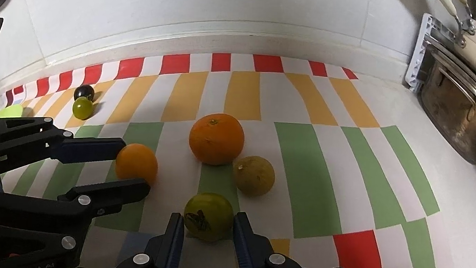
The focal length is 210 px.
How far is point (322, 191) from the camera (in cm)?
14.5
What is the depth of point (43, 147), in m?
0.12
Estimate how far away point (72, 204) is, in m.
0.09
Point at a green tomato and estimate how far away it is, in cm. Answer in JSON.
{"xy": [208, 216], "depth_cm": 11.2}
